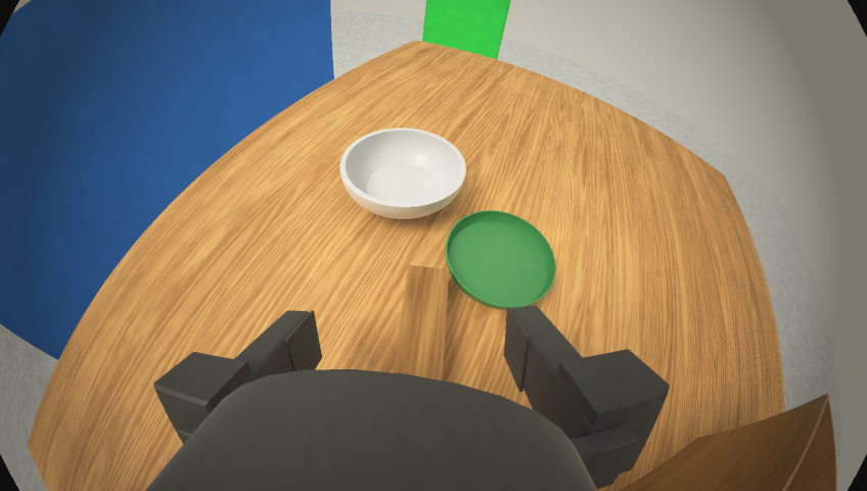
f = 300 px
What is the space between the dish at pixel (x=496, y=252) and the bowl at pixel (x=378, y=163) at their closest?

Approximately 1.4 centimeters

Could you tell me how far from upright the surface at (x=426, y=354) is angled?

Approximately 90°

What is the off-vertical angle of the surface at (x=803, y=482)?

Approximately 0°

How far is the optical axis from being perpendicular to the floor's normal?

Approximately 54°

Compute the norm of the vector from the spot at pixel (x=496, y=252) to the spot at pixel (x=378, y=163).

Approximately 12.1 centimeters

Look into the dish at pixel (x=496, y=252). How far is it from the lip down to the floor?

Approximately 0.9 centimeters

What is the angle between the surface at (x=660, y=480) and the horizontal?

Approximately 90°

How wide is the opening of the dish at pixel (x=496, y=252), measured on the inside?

Approximately 7.6 centimeters

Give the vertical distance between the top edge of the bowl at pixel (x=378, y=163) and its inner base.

Approximately 2.5 centimeters

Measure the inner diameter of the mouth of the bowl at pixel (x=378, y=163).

Approximately 8.5 centimeters

